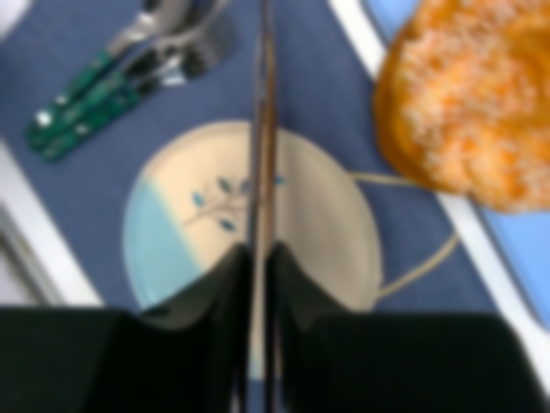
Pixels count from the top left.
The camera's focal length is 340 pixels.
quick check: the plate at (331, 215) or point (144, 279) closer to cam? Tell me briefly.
The plate at (331, 215), it seems.
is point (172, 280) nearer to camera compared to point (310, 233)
No
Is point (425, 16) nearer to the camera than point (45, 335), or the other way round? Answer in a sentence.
The closer one is point (45, 335).
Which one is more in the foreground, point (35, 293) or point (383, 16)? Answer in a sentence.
It's point (383, 16).
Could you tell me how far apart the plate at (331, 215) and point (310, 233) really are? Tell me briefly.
Straight line: 0.021 meters.
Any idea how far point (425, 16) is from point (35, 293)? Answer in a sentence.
That's roughly 0.406 meters.
